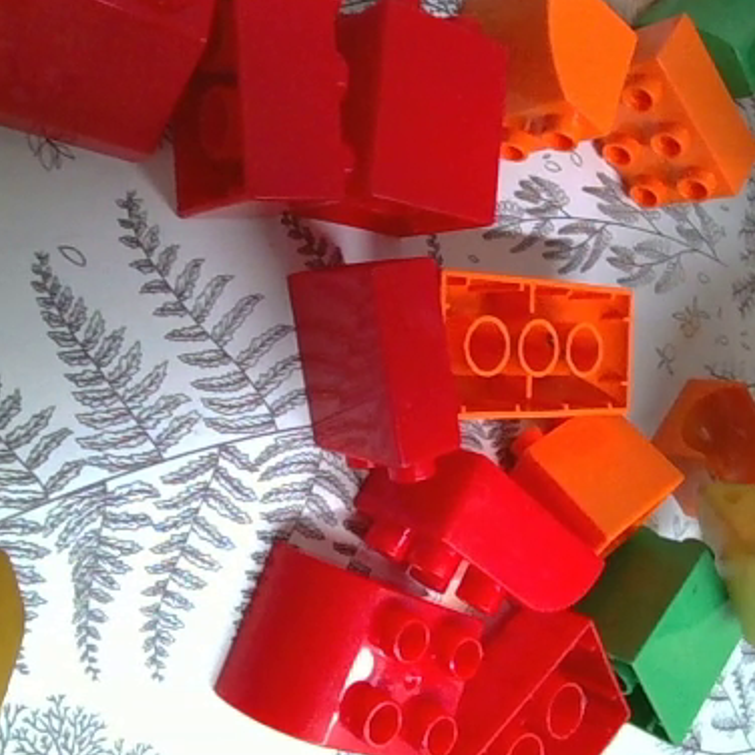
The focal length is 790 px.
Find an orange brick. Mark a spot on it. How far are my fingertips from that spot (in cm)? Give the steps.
Where the fingertips would meet: pixel (399, 578), depth ≈ 9.4 cm
Orange brick: pixel (683, 145), depth ≈ 20.5 cm
Forward = object depth - fingertip depth = 20.5 - 9.4 = 11.1 cm
Right of the fingertips ≈ 7.7 cm
Down from the fingertips ≈ -7.3 cm
Distance = √(forward² + right² + down²) = √(11.1² + 7.7² + (-7.3)²) = 15.4 cm
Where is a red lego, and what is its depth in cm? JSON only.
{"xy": [99, 11], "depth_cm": 11.8}
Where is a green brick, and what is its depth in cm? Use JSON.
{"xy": [661, 611], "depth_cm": 19.3}
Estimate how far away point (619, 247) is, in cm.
23.3
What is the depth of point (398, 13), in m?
0.147
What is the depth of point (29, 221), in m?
0.138
